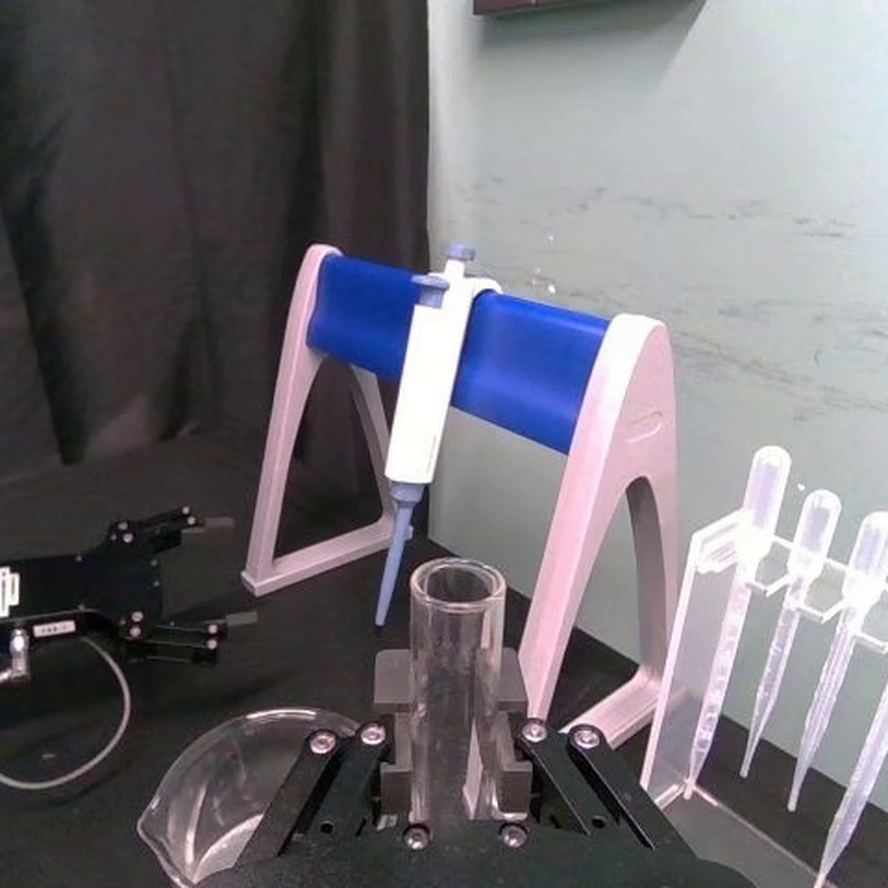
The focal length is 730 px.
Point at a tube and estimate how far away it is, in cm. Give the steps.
Position in the image: (456, 618)
Endpoints: (413, 693), (498, 693)
Apparent span = 498 - 413 = 85 px
Real span ≈ 1.7 cm
Depth = focal length × real span / apparent span = 730 × 1.7 / 85 = 14.6 cm
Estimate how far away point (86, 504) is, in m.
0.745
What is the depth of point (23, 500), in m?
0.752
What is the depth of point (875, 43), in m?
0.559
